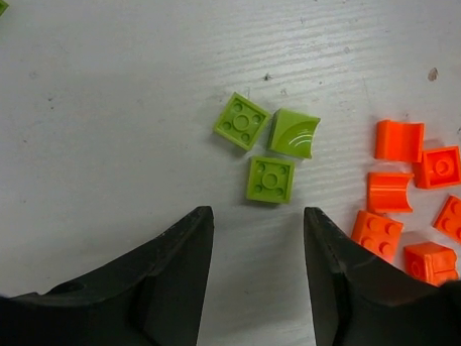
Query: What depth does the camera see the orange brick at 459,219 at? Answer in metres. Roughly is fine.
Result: Around 0.17 metres
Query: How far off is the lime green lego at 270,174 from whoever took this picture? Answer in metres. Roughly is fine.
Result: Around 0.15 metres
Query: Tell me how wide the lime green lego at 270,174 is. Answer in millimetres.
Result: Around 16 millimetres
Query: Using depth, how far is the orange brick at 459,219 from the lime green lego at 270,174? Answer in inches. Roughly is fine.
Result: Around 3 inches
